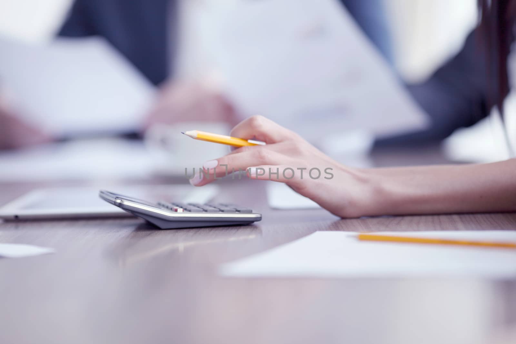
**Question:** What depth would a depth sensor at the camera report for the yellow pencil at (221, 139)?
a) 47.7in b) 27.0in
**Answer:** b

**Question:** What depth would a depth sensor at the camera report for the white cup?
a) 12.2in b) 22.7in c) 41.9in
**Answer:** c

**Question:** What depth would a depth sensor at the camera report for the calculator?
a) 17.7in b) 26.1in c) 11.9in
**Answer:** b

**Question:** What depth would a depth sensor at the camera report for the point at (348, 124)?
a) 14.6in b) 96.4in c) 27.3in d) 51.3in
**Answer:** d

